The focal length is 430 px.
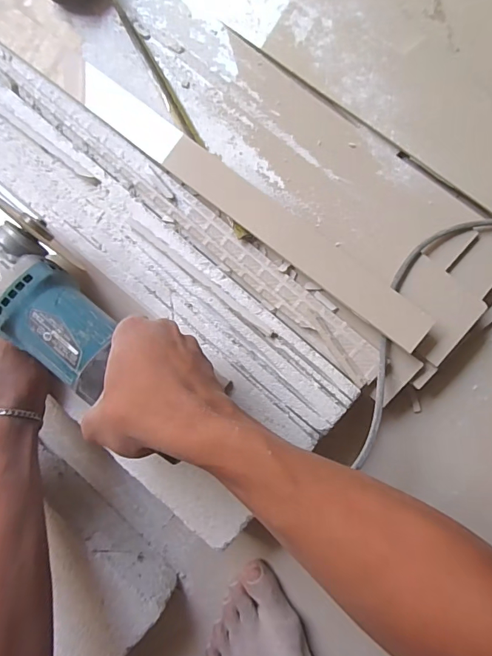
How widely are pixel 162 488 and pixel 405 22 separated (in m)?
0.546

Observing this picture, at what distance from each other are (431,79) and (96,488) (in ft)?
1.876

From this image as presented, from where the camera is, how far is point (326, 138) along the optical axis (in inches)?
17.22

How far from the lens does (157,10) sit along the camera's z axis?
18.25 inches

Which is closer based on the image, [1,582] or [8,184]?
[1,582]

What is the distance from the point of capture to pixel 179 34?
0.462 m

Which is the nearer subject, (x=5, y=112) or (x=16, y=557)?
(x=16, y=557)

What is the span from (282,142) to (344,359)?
0.231m

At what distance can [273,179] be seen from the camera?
0.435 m

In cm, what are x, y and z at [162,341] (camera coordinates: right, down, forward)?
(-5.9, 0.9, 31.4)

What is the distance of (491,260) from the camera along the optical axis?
0.413 meters

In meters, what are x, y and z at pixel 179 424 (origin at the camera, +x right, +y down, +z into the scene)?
(-0.040, 0.059, 0.266)

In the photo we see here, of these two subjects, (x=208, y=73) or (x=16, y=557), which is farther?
(x=208, y=73)

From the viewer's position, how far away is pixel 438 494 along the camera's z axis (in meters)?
0.442

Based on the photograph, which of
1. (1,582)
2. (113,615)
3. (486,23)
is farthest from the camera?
(486,23)

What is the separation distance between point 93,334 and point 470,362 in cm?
36.9

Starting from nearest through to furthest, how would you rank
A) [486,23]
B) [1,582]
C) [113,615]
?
[1,582] < [113,615] < [486,23]

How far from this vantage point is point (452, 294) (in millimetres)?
410

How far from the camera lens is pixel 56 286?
1.143 ft

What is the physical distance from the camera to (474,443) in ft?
1.444

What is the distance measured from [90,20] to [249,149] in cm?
22.6

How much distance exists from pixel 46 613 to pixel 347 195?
44.0cm

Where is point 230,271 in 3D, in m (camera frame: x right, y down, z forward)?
(-0.014, -0.056, 0.430)
